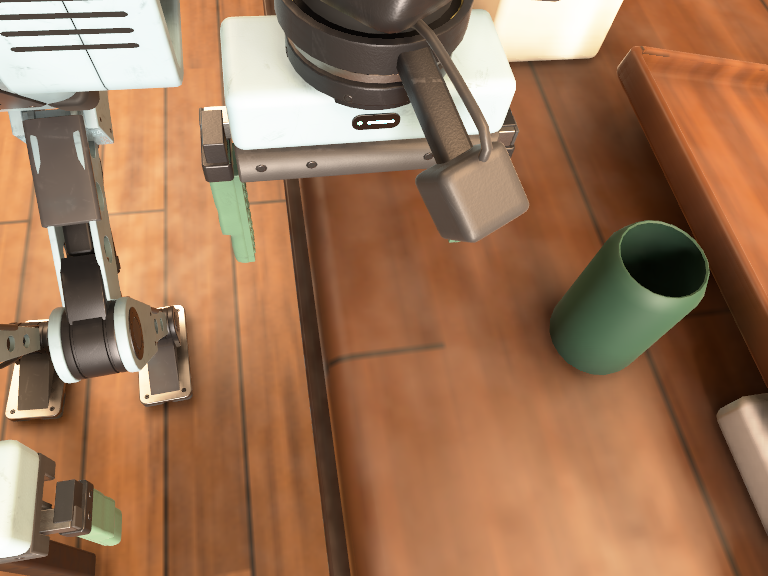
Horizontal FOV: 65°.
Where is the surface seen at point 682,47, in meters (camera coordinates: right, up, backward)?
(0.287, 0.232, -0.581)

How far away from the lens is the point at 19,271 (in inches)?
48.54

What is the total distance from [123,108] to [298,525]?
1.065m

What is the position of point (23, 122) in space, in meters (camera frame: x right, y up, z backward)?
(-0.415, 0.190, -0.694)

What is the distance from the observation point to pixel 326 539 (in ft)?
1.269

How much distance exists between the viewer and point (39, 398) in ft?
3.555

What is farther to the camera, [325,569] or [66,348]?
[325,569]

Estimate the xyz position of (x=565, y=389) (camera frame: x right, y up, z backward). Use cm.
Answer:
(11.9, -6.7, -39.7)

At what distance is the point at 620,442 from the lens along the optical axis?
0.383 meters

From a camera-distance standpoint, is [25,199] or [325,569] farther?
[25,199]

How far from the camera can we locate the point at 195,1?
168.1 centimetres

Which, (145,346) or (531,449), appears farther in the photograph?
(145,346)

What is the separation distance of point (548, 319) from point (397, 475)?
15.3cm

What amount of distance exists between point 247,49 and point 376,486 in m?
0.248

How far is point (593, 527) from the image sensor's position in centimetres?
35.6

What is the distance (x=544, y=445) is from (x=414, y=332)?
0.109 meters

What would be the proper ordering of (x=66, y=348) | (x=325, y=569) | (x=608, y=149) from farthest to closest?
(x=325, y=569) → (x=66, y=348) → (x=608, y=149)

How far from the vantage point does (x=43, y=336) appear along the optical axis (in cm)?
106.9

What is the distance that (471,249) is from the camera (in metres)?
0.444

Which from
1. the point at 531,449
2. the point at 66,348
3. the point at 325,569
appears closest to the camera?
the point at 531,449

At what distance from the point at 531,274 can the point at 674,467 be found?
0.511 feet

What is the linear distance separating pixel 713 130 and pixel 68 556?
971 millimetres

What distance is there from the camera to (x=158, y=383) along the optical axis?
1117 mm
